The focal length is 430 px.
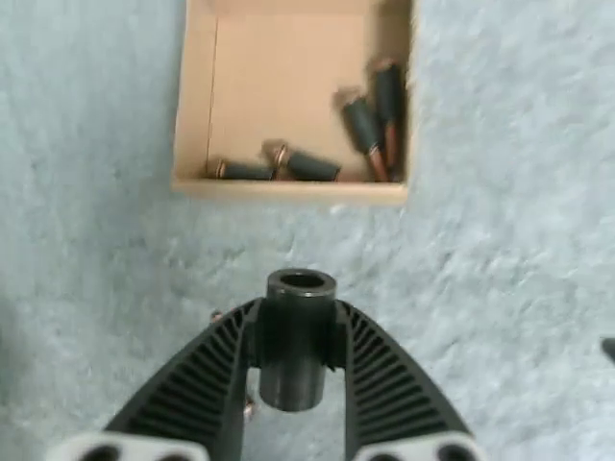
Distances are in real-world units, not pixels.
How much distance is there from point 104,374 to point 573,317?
13.22 inches

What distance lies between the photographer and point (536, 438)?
27.4cm

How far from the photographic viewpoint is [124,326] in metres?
0.34

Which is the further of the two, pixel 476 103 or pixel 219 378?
pixel 476 103

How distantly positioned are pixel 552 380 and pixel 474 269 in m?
0.08

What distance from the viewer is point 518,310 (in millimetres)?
285

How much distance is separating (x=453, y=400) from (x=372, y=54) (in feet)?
0.82

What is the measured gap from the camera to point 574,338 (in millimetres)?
277

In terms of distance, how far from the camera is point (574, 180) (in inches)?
11.35

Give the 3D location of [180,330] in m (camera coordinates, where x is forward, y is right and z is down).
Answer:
(0.326, -0.104, 0.075)

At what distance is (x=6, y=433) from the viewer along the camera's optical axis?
34.2 cm

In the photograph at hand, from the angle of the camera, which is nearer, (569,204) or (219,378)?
(219,378)

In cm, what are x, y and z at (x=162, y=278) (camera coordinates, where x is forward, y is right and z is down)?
(33.4, -12.0, 3.6)

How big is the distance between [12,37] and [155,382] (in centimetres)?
43.5

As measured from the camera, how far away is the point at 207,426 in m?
0.08

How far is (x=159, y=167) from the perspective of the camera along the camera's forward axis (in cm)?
34.6

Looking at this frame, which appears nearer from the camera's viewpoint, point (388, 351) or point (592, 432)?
point (388, 351)

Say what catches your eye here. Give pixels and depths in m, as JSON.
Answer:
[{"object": "cardboard box", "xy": [198, 106], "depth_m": 0.310}]
